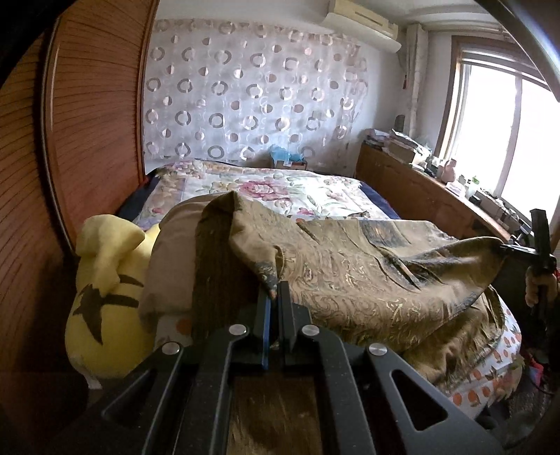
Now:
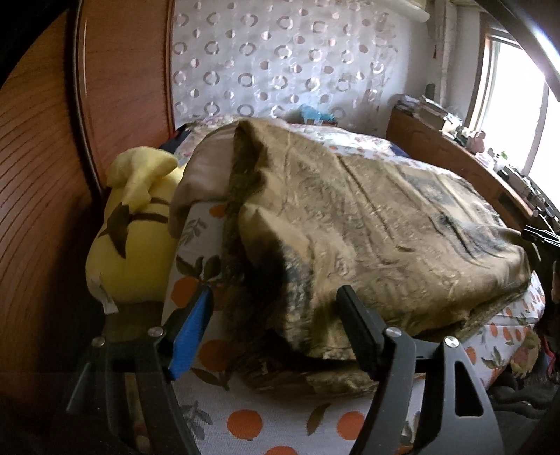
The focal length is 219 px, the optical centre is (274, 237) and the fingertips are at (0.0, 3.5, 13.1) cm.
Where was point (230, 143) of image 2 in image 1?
[191, 238]
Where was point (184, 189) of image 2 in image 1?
[149, 298]
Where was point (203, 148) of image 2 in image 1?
[163, 240]
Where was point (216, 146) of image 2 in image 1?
[177, 240]
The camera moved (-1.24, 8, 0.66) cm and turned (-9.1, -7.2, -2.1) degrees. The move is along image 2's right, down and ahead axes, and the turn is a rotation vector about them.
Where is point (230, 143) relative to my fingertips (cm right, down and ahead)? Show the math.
Match in image 1: (191, 238)
Lens distortion: too large to triangulate
Depth ≈ 27.6 cm
Right of the camera ≈ -6.1 cm
Down from the camera ≈ -12.9 cm
Offset = (right, down, depth) - fingertips = (-6.1, -12.9, 27.6) - (0.0, 3.5, 13.1) = (-6.1, -16.4, 14.5) cm
Between the fingers? no
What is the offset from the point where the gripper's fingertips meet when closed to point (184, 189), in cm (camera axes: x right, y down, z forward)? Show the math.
Match in image 1: (149, 298)
Lens distortion: too large to triangulate
Depth ≈ 21.2 cm
Right of the camera ≈ -9.5 cm
Down from the camera ≈ -5.0 cm
Offset = (right, down, depth) - fingertips = (-9.5, -5.0, 21.2) - (0.0, 3.5, 13.1) = (-9.5, -8.5, 8.1) cm
Between the fingers? no
